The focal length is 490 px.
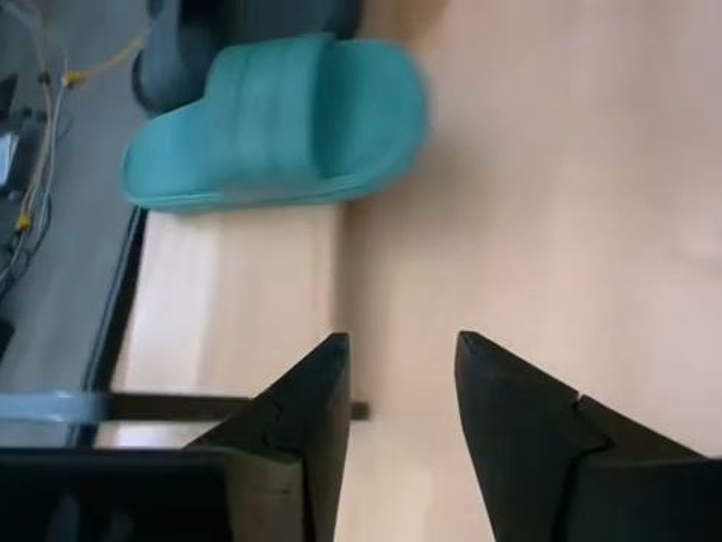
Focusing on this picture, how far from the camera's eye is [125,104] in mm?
2337

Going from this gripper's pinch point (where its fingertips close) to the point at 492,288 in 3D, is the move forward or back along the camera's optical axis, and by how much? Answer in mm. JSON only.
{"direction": "forward", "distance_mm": 174}

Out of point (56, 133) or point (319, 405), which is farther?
point (56, 133)

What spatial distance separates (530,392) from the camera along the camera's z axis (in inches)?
3.03

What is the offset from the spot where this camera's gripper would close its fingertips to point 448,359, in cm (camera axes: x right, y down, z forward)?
(4.4, 3.1, 17.6)

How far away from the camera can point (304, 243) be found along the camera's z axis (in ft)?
1.02

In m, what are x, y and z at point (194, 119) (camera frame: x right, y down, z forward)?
(-0.120, -0.109, 0.350)

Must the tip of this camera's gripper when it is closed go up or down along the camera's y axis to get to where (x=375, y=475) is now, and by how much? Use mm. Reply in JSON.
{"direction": "down", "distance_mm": 101}

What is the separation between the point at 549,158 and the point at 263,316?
199 mm

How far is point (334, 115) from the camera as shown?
0.28 meters

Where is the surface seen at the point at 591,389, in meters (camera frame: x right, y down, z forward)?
(0.115, 0.059, 0.243)

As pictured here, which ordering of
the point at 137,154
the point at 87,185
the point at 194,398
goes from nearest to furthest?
the point at 194,398 → the point at 137,154 → the point at 87,185

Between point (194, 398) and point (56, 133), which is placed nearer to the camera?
point (194, 398)

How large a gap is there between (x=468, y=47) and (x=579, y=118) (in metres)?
0.10

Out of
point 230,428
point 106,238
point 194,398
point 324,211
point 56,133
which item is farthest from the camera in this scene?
point 56,133

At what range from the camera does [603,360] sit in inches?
9.60

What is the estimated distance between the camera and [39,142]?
8.802ft

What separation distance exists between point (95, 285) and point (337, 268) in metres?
2.01

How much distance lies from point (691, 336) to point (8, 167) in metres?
3.19

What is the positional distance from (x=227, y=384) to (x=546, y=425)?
27.3cm

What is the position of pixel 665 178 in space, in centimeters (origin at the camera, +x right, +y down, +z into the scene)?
(15.7, -4.8, 25.3)

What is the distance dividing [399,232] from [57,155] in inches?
111.69

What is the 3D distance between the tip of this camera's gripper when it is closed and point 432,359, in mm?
188

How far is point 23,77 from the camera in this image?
299.3 cm

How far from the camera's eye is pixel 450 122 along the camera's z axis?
0.33 metres

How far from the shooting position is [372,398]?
11.94 inches

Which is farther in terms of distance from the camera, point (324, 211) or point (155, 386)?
point (155, 386)
